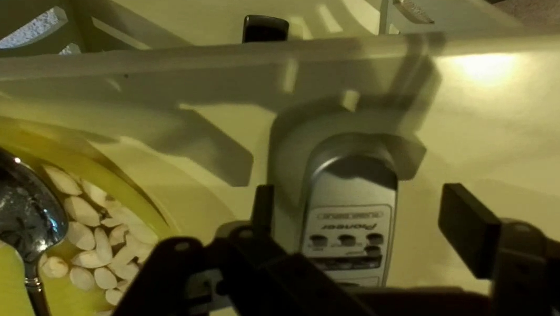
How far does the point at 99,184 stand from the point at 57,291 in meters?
0.089

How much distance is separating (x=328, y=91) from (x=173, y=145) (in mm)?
69

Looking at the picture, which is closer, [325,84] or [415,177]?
[325,84]

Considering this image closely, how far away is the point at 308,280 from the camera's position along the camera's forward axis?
9.1 centimetres

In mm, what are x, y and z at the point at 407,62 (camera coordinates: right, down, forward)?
(48, -36, 145)

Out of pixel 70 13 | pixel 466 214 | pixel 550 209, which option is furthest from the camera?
pixel 70 13

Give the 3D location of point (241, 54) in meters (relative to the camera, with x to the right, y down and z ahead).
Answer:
(-0.014, -0.039, 0.146)

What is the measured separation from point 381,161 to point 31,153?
138mm

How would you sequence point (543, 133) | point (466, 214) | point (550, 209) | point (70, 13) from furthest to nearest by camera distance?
point (70, 13) → point (550, 209) → point (543, 133) → point (466, 214)

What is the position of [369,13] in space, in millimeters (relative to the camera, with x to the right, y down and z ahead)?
(110, -176, 470)

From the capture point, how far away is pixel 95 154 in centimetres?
16.8

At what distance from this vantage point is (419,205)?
189mm

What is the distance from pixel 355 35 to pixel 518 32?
35.6 centimetres

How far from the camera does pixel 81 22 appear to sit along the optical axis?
0.464 m

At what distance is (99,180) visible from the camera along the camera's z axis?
16.6 centimetres

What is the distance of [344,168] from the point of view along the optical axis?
150 mm

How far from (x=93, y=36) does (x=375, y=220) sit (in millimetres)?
445

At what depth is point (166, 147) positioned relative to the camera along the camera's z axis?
167mm

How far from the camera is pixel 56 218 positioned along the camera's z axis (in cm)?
17.1

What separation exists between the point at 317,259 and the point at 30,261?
0.437ft

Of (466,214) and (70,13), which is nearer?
(466,214)

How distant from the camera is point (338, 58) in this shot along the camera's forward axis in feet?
0.476

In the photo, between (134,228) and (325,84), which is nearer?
(325,84)
